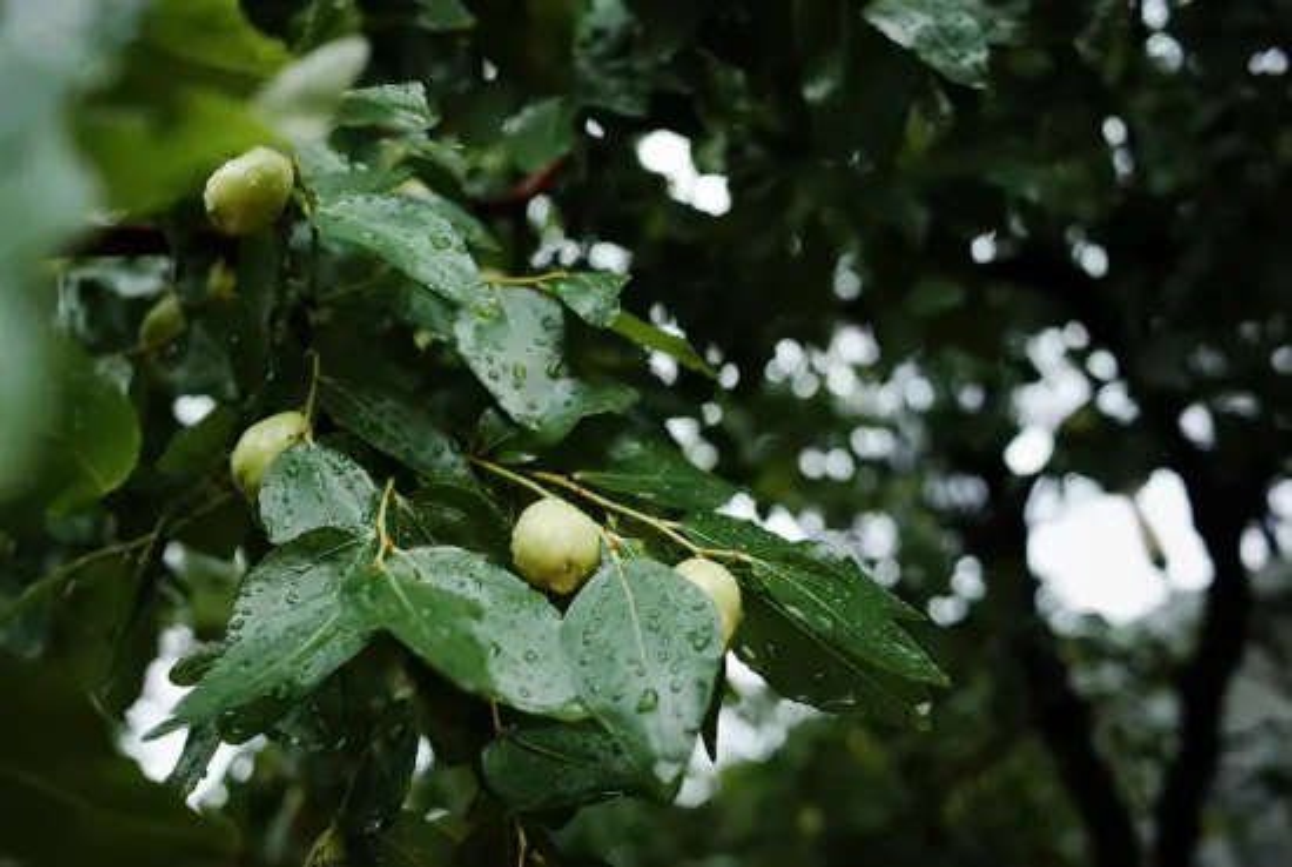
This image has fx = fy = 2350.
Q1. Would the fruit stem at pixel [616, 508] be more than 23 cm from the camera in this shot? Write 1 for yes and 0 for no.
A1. 1

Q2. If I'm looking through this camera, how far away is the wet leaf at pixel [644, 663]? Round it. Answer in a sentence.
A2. It's 48 cm away.

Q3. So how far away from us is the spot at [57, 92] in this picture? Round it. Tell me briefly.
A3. Roughly 36 cm.

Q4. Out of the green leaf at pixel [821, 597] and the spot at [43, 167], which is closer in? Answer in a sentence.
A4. That's the spot at [43, 167].

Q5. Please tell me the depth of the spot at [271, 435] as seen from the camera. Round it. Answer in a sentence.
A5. The camera is 56 cm from the spot at [271, 435].

